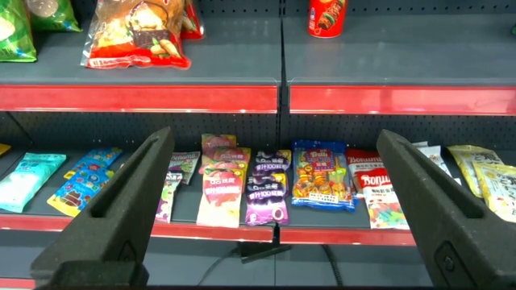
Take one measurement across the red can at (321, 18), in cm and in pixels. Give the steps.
Physical size ≈ 6.2 cm
Edges: (309, 18), (343, 18)
Size in pixels = 343 - 309 = 34 px
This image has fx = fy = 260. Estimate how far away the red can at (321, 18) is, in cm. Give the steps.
Depth = focal length × physical size / size in pixels = 260 × 6.2 / 34 = 47.4 cm
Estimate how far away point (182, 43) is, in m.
0.500
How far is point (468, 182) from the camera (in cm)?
74.0
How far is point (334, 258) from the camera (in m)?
0.977
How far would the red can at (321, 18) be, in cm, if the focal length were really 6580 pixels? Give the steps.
Depth = focal length × physical size / size in pixels = 6580 × 6.2 / 34 = 1199.9 cm
